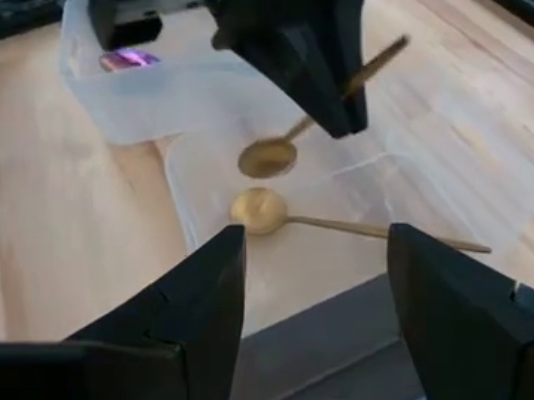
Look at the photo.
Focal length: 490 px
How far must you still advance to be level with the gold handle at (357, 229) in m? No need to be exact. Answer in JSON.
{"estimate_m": 0.22}
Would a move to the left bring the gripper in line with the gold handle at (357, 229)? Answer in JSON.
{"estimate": false}
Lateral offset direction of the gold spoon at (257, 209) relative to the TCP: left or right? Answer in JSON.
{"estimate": "left"}
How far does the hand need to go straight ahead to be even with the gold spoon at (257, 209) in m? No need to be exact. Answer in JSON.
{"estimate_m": 0.22}
